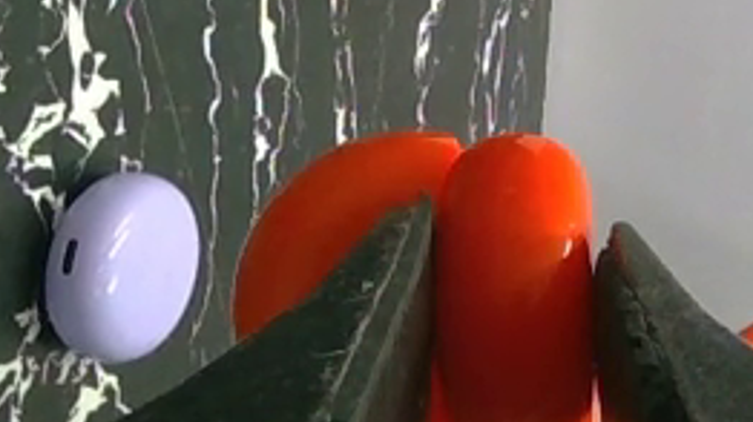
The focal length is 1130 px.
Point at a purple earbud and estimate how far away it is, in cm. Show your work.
Pixel: (127, 239)
Opposite edges: (92, 354), (152, 175)
Span in the image = sqrt((152 - 92)^2 + (354 - 175)^2) = 189 px
True span: about 4.7 cm
Distance = focal length * true span / span in the image = 1130 * 4.7 / 189 = 28.1 cm
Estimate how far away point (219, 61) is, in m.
0.352
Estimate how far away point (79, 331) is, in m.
0.279
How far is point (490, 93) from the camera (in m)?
0.645
